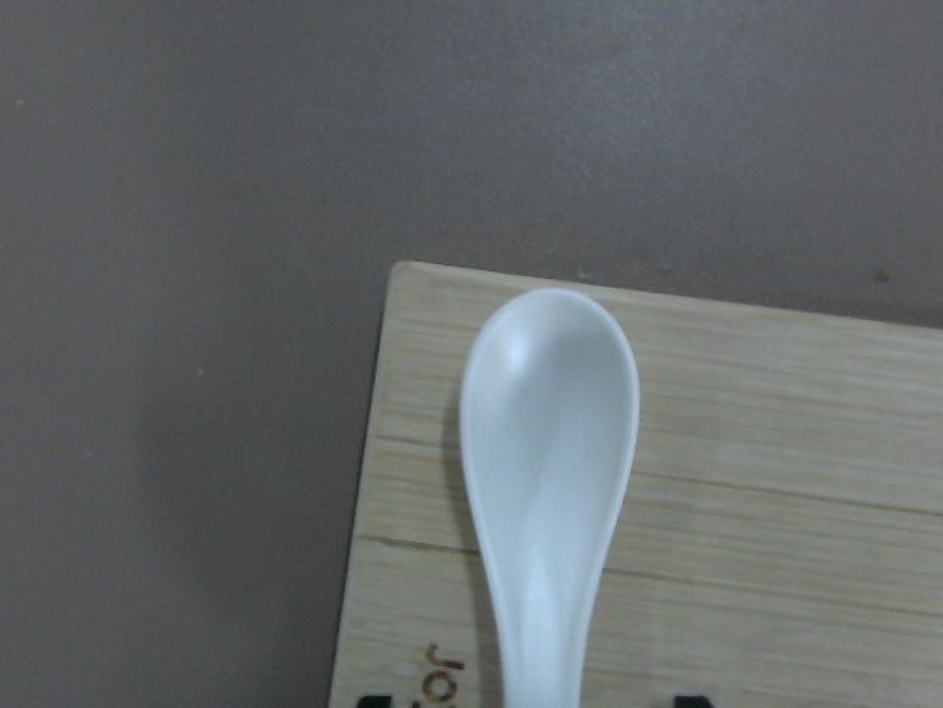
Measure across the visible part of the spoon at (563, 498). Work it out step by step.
Actual size: about 3.3 cm
Endpoints: (469, 498), (622, 498)
Size in pixels = 622 - 469 = 153 px
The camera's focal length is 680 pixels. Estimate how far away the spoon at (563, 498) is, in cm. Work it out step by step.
Depth = focal length * actual size / size in pixels = 680 * 3.3 / 153 = 14.7 cm
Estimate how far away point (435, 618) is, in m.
0.152
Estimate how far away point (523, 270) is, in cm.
17.3
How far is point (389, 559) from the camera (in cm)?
15.3
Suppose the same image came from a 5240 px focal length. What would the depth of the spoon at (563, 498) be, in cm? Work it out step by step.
Depth = focal length * actual size / size in pixels = 5240 * 3.3 / 153 = 113.0 cm
